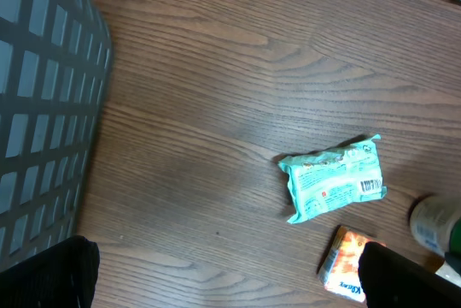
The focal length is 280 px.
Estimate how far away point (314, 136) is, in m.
0.33
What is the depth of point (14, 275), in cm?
6.5
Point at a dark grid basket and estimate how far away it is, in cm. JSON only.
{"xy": [34, 52], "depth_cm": 15.9}
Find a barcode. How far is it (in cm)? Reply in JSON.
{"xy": [370, 185], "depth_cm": 31.7}
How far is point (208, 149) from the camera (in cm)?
33.1
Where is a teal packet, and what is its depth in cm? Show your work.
Location: (335, 176)
Endpoints: (327, 150), (340, 206)
Span in pixels = sqrt((340 - 327)^2 + (206 - 150)^2) = 57 px
Physical span ≈ 6.8 cm
Depth = focal length * physical span / span in pixels = 280 * 6.8 / 57 = 33.4 cm
